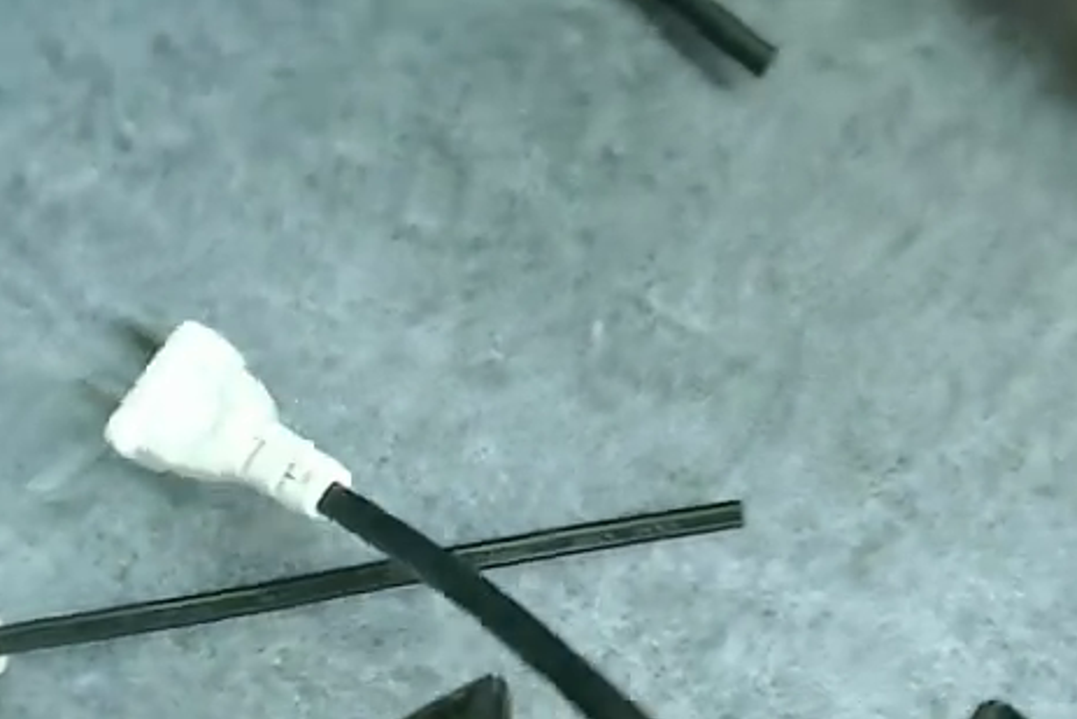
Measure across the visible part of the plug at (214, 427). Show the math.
Real size ≈ 3.4 cm
Edge pixels: (142, 373), (317, 504)
Apparent size = √((317 - 142)² + (504 - 373)²) = 219 px
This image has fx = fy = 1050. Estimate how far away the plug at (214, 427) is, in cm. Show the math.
Depth = focal length · real size / apparent size = 1050 · 3.4 / 219 = 16.3 cm
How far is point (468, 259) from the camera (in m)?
0.181
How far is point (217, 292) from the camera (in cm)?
17.7
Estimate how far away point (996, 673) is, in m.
0.209
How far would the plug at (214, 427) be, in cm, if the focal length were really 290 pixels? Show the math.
Depth = focal length · real size / apparent size = 290 · 3.4 / 219 = 4.5 cm
